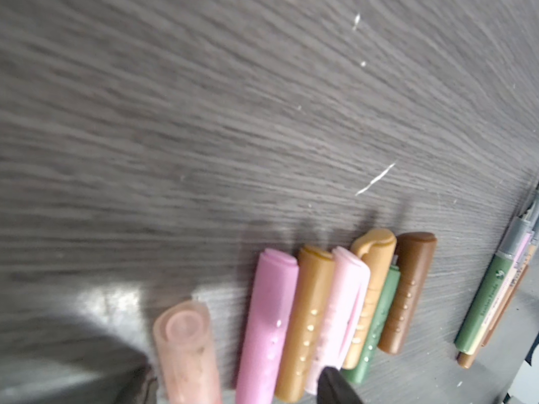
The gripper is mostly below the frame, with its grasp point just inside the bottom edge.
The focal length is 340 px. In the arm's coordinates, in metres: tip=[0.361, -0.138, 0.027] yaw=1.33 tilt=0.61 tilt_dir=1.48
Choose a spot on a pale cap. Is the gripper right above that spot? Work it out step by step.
Pale cap: pixel (187, 366)
Spot straight below the gripper: (224, 382)
Offset right in the picture ≈ -0.011 m
Offset up in the picture ≈ 0.010 m
Picture right, in the arm's axes = (cos(yaw), sin(yaw)) = (cos(1.33), sin(1.33)) = (0.238, 0.971)
Picture up, in the arm's axes = (-sin(yaw), cos(yaw)) = (-0.971, 0.238)
Move = offset right × picture right + offset up × picture up = -0.011 × (0.238, 0.971) + 0.010 × (-0.971, 0.238) = (-0.012, -0.008) m
Goal = tip + move = (0.361, -0.138) + (-0.012, -0.008) = (0.349, -0.146) m
Distance to move = √((-0.012)² + (-0.008)²) = 0.014 m
Lined up (within 0.02 m)? 0.014 < 0.02, so yes
